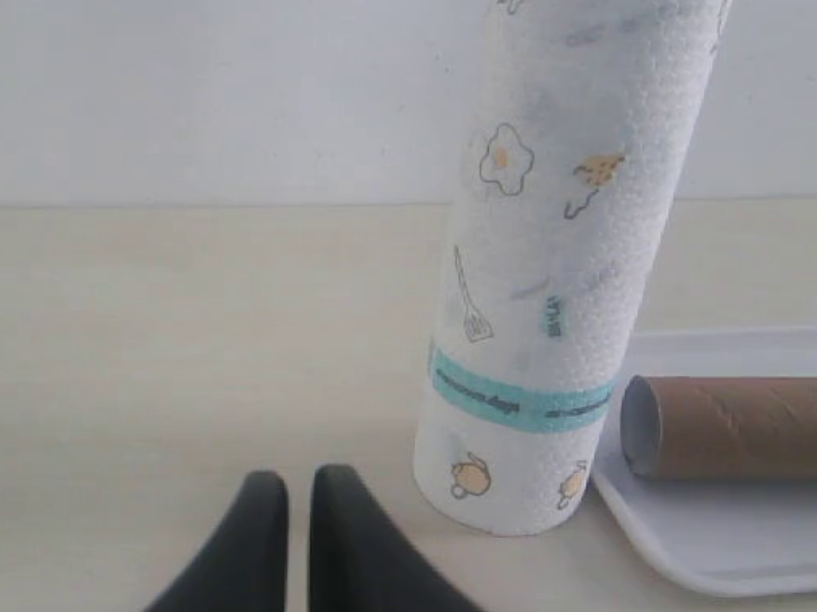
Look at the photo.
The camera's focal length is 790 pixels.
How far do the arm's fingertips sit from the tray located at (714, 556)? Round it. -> 0.30 metres
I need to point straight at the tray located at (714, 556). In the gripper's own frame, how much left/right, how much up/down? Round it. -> 0.18 metres right, 0.14 metres down
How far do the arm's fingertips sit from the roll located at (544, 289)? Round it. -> 0.21 metres
